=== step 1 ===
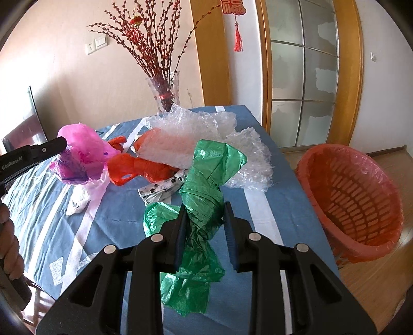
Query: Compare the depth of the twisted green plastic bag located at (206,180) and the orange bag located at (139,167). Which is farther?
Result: The orange bag.
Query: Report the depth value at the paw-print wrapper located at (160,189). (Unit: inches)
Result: 8.6 inches.
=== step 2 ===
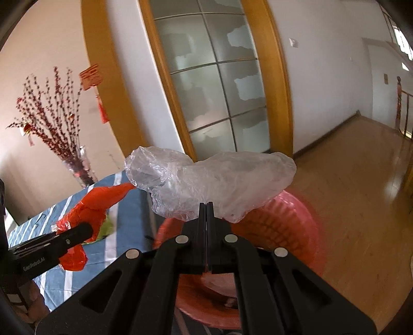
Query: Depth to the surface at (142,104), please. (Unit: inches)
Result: 31.5 inches.
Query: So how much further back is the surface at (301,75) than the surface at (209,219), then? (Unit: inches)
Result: 40.9 inches.
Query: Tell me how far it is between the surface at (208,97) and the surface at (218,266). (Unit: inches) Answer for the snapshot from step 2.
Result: 51.6 inches.
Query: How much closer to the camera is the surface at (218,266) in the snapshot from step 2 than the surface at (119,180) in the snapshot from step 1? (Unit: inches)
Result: 6.1 inches.
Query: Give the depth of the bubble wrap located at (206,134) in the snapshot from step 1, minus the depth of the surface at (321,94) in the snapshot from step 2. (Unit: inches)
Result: -43.1 inches.
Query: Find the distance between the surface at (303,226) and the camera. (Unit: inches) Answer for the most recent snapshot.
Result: 8.8 inches.
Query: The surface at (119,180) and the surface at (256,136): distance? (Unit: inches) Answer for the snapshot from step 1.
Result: 8.8 inches.
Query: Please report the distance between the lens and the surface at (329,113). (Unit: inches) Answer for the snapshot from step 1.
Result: 47.2 inches.
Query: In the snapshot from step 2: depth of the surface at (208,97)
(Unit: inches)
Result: 48.0 inches.
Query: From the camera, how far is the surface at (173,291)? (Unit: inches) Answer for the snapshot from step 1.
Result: 3.4 inches.
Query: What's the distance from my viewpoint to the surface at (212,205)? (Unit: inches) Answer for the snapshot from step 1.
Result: 4.3 inches.
